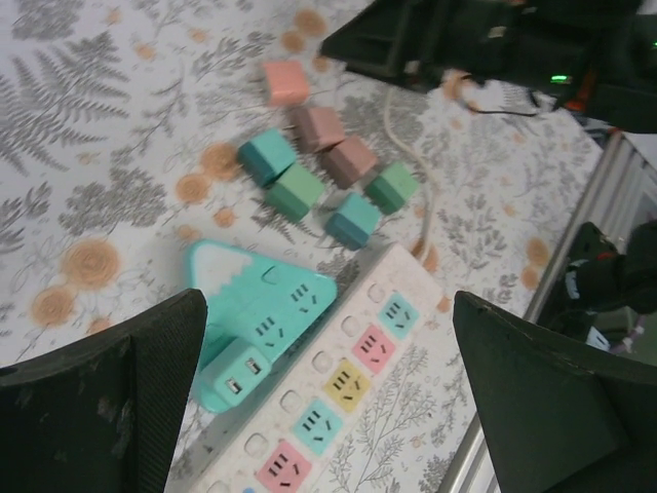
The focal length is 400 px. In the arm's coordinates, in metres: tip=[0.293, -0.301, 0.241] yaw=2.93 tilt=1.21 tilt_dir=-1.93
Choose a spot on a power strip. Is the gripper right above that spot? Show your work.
Power strip: at (283, 447)
Spot straight below the gripper: (249, 337)
Offset right in the image: about 0.039 m
Offset up in the image: about -0.083 m
Image right, in the arm's axes = (cos(yaw), sin(yaw)) = (cos(2.93), sin(2.93)) = (-0.978, 0.210)
Image up, in the arm's axes = (-sin(yaw), cos(yaw)) = (-0.210, -0.978)
Move = offset right * image right + offset up * image up = 0.039 * (-0.978, 0.210) + (-0.083) * (-0.210, -0.978) = (-0.021, 0.089) m
New position = tip + move = (0.293, -0.301) + (-0.021, 0.089) = (0.272, -0.212) m
Length of the move = sqrt((-0.021)^2 + 0.089^2) = 0.091 m
Lined up (within 0.02 m)? 0.091 >= 0.02, so no
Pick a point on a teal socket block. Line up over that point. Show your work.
Teal socket block: at (298, 190)
Spot straight below the gripper: (249, 337)
Offset right in the image: about 0.044 m
Offset up in the image: about 0.141 m
Image right, in the arm's axes = (cos(yaw), sin(yaw)) = (cos(2.93), sin(2.93)) = (-0.978, 0.210)
Image up, in the arm's axes = (-sin(yaw), cos(yaw)) = (-0.210, -0.978)
Move = offset right * image right + offset up * image up = 0.044 * (-0.978, 0.210) + 0.141 * (-0.210, -0.978) = (-0.073, -0.129) m
New position = tip + move = (0.293, -0.301) + (-0.073, -0.129) = (0.220, -0.430) m
Length of the move = sqrt((-0.073)^2 + (-0.129)^2) = 0.148 m
Lined up already (within 0.02 m)? 0.148 >= 0.02, so no
